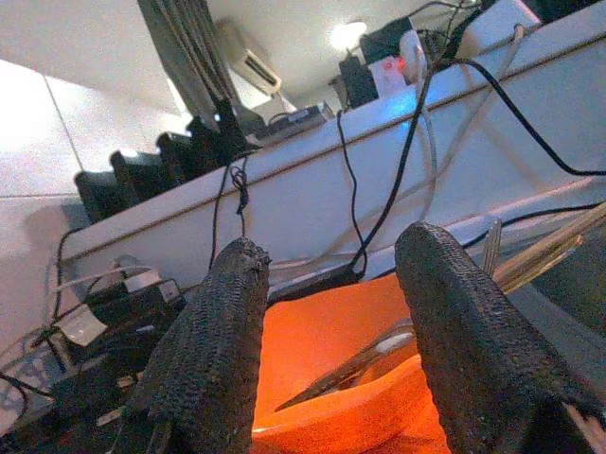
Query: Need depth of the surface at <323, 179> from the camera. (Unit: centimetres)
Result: 55.3
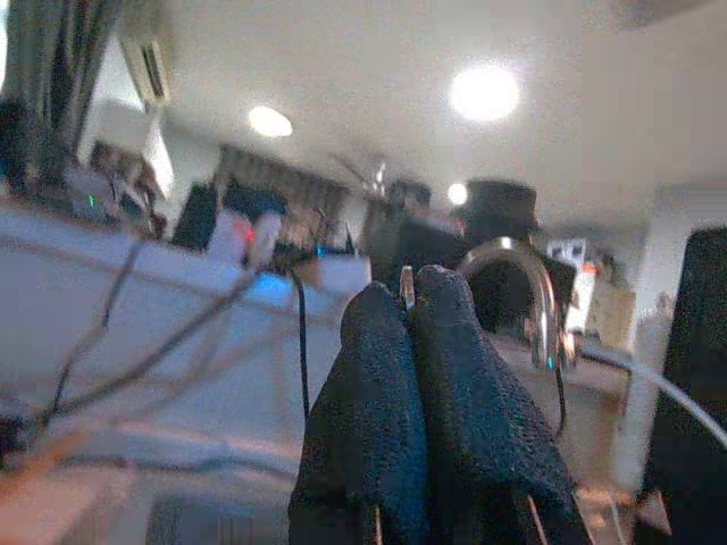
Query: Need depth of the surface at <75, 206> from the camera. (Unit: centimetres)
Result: 42.5
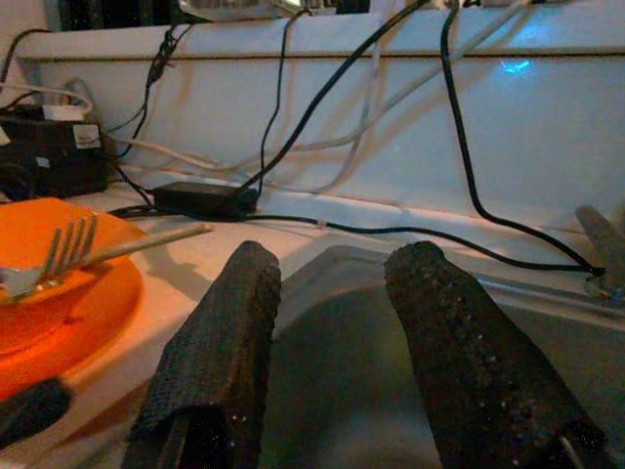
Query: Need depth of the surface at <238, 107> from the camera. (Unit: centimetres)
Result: 50.5
